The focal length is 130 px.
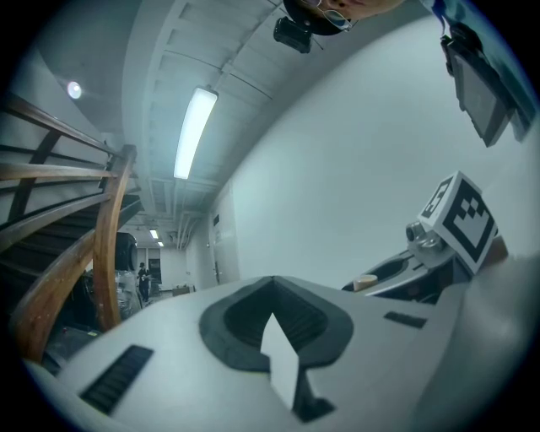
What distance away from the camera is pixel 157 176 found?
0.981m

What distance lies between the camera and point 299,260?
2.050 ft

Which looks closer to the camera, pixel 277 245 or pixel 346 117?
pixel 346 117

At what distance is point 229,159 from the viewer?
1.186 meters

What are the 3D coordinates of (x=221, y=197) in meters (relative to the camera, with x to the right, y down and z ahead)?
(-0.509, -0.196, 1.265)

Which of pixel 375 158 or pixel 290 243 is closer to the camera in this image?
pixel 375 158

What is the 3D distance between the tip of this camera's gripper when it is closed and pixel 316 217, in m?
0.509

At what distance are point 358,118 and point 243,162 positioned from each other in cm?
85.5

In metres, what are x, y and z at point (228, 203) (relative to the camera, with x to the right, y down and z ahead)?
(-0.399, -0.115, 1.164)

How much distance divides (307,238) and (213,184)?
1246 millimetres

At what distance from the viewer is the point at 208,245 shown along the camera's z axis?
1.522 m

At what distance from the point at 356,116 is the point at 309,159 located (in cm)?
31.7

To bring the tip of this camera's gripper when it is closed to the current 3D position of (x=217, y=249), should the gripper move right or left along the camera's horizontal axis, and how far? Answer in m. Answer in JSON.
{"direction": "left", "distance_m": 0.603}

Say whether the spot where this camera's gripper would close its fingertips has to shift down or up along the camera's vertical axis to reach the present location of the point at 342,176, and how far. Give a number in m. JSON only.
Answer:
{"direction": "up", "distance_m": 0.224}

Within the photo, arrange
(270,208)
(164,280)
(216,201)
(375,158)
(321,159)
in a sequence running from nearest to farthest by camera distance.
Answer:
(375,158) → (321,159) → (270,208) → (216,201) → (164,280)

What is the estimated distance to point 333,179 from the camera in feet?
1.728

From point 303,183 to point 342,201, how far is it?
21.4 cm

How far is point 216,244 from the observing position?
1.349 metres

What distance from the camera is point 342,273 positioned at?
47.7 centimetres

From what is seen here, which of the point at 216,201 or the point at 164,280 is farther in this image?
the point at 164,280

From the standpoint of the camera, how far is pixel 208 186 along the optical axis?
1.407 metres

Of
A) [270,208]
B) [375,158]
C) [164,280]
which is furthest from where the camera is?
[164,280]

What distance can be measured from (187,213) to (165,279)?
181.7cm

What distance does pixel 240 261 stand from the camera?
3.303 ft

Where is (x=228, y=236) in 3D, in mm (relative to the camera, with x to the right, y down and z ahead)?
(-398, 196, 1155)

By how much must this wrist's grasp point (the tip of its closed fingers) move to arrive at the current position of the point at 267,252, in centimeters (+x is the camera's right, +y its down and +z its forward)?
(-2.5, 18.1, 67.9)

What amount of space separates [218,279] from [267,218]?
1.108 metres
